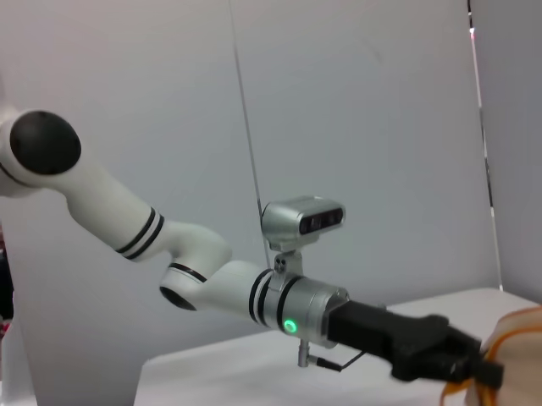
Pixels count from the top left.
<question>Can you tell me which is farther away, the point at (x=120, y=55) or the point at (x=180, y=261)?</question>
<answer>point at (x=120, y=55)</answer>
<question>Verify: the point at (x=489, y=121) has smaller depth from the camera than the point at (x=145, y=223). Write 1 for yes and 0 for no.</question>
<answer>0</answer>
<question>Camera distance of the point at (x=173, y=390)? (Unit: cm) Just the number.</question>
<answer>67</answer>
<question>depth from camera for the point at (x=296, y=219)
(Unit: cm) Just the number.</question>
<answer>49</answer>
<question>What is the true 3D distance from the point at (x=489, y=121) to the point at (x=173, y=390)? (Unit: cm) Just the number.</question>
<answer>67</answer>
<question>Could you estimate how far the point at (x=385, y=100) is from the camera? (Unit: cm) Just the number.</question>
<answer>89</answer>
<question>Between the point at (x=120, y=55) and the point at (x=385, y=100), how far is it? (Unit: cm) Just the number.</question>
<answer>44</answer>
